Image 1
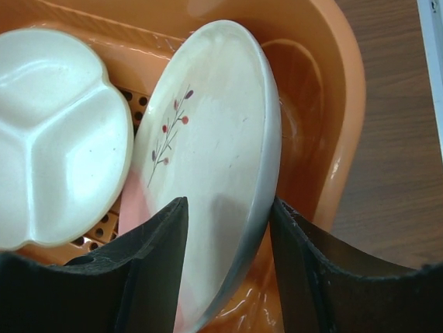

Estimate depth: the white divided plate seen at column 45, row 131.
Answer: 28.8 cm
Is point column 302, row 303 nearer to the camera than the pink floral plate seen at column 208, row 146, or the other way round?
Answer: point column 302, row 303
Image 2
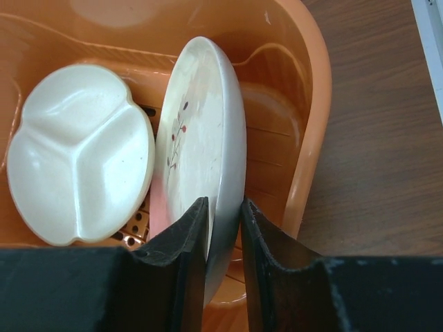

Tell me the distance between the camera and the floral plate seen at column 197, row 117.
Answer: 21.6 cm
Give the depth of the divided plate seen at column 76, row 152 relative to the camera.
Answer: 31.4 cm
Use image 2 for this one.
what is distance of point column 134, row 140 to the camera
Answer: 29.5 cm
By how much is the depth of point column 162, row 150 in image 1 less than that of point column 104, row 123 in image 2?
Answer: 6.1 cm
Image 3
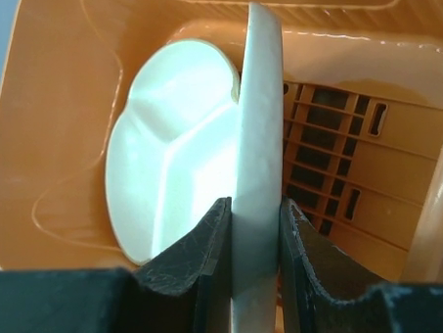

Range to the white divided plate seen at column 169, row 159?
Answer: 36.4 cm
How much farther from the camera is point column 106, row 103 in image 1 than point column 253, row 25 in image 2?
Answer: 9.5 cm
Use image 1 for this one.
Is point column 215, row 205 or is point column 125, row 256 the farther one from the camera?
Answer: point column 215, row 205
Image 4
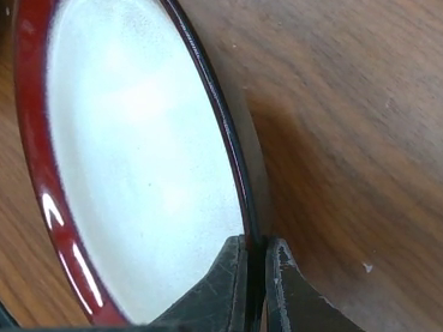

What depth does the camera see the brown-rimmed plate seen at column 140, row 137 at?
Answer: 19.8 cm
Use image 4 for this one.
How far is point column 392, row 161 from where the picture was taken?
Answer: 23.3 cm
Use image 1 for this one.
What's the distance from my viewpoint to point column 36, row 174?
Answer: 28.7 cm
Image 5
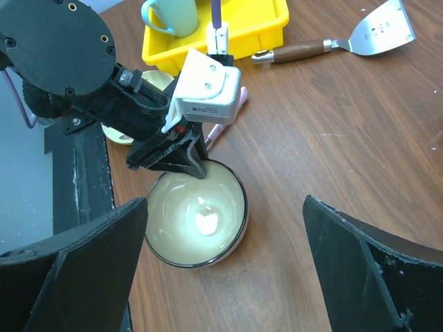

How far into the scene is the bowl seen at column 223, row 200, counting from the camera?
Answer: 35.2 cm
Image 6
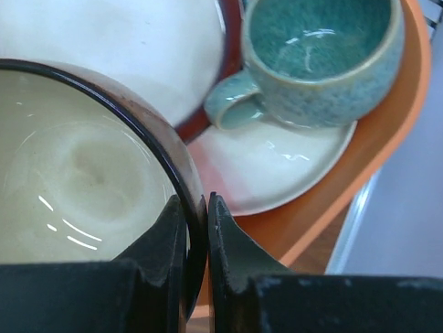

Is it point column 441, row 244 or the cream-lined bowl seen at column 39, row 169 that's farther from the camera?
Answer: point column 441, row 244
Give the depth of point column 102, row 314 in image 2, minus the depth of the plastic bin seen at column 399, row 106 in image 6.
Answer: -23.1 cm
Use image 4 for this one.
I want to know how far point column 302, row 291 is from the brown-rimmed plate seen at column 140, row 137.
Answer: 12.0 cm
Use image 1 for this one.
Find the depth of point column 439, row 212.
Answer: 27.1 cm
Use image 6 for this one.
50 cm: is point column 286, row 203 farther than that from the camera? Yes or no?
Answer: no
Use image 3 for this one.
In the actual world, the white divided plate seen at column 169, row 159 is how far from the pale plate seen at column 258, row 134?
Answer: 24.2 cm
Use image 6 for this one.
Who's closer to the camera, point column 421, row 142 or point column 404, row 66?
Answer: point column 404, row 66
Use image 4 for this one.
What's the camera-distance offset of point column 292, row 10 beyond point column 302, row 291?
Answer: 15.9 cm
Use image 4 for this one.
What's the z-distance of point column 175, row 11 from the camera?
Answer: 13.4 cm
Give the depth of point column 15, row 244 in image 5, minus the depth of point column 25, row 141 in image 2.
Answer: 10.7 cm
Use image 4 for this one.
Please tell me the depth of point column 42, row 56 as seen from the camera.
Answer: 24.3 cm
